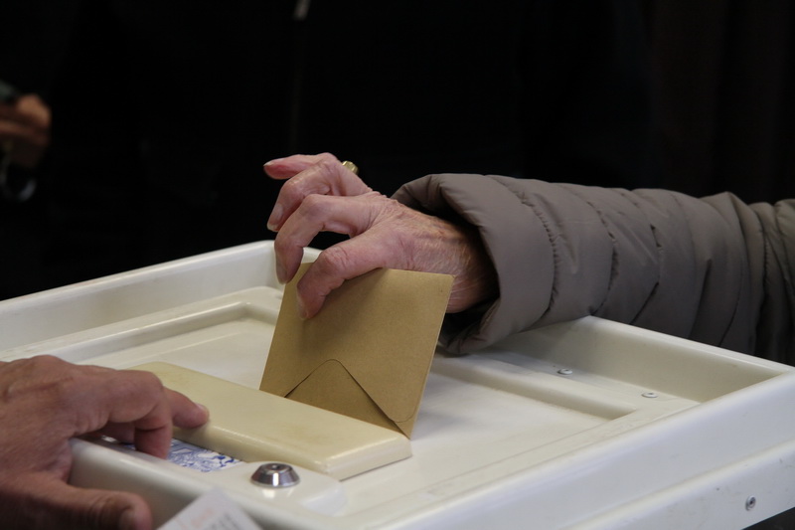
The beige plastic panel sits 822 mm from the camera.
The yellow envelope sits 886 mm from the camera.
